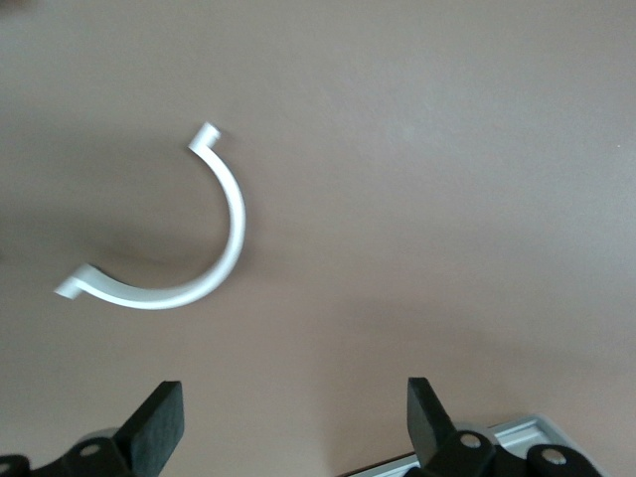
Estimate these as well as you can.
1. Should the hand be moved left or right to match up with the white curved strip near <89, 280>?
Left
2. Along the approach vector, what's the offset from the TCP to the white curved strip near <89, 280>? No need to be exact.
7 in
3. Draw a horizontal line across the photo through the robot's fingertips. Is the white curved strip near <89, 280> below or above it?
Above
